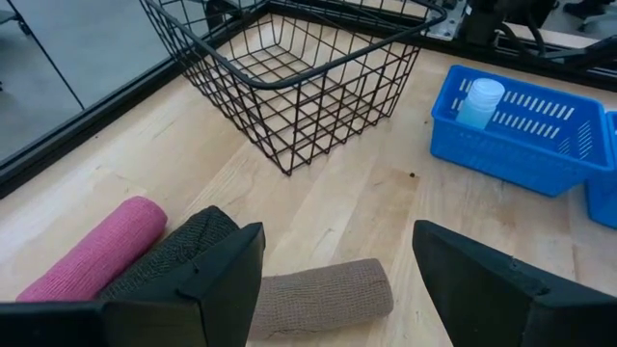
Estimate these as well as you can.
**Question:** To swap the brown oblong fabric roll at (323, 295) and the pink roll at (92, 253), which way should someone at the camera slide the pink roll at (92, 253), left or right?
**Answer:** right

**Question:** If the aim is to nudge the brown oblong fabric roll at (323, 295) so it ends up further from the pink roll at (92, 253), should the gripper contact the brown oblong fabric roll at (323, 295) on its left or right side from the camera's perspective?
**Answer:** left

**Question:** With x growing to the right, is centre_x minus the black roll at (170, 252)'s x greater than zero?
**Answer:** yes

